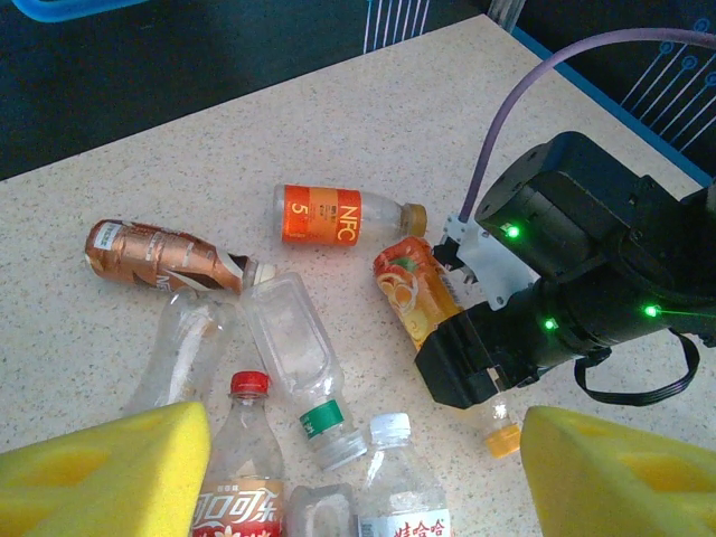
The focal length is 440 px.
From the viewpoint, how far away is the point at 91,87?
45.2cm

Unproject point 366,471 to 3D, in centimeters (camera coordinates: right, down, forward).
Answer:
(0.7, 17.1, 36.4)

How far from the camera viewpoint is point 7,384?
1.203 feet

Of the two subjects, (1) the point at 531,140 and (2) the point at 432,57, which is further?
(2) the point at 432,57

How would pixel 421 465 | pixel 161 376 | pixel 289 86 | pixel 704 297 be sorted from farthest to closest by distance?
1. pixel 289 86
2. pixel 421 465
3. pixel 161 376
4. pixel 704 297

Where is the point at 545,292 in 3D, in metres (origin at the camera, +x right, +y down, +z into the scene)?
(0.119, 0.016, 0.277)

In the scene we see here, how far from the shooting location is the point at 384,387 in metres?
0.401

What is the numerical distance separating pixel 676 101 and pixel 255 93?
581 mm

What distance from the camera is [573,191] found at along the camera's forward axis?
0.207 metres

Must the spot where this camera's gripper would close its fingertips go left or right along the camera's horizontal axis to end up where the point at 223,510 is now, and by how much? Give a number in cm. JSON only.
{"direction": "left", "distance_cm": 9.1}

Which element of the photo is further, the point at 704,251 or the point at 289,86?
the point at 289,86

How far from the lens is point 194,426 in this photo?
0.284 feet

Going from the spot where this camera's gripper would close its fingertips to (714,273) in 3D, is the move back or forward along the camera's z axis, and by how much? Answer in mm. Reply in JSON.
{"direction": "forward", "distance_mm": 97}

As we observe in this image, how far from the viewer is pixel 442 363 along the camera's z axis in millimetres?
319

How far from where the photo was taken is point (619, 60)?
2.094 ft

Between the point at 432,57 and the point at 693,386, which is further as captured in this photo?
the point at 432,57

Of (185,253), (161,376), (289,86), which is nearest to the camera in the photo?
(161,376)

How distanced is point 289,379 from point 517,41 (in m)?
0.660

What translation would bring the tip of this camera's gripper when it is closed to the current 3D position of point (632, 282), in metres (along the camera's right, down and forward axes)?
(0.136, -0.027, 0.122)

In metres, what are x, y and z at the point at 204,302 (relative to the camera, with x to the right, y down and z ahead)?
(-0.133, 0.030, 0.376)

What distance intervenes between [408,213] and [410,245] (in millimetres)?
58

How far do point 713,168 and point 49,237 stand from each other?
2.734 ft

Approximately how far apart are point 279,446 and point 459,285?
0.795 feet

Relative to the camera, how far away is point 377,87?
1.995 ft

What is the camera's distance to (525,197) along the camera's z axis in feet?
0.725

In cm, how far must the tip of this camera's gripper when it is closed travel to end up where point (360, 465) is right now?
30.4

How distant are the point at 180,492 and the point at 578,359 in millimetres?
287
